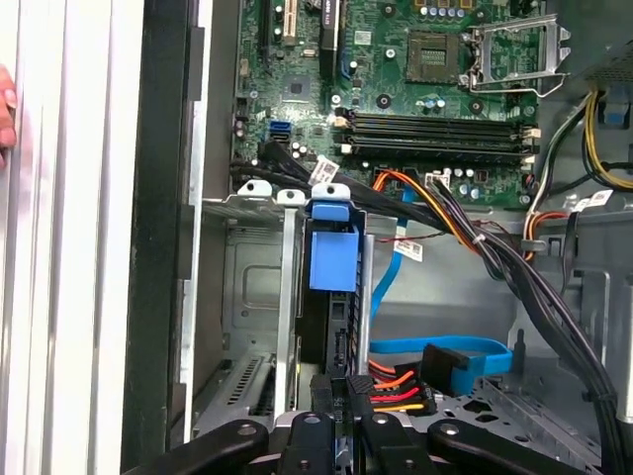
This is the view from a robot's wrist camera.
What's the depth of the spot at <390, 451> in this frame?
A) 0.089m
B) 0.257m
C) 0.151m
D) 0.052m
A
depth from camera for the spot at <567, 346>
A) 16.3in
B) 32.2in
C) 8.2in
C
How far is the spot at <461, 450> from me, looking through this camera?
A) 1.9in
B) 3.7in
B
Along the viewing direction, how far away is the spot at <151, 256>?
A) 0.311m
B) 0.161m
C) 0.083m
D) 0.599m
B
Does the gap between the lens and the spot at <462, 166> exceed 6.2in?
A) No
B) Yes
B
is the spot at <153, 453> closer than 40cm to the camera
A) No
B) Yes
B
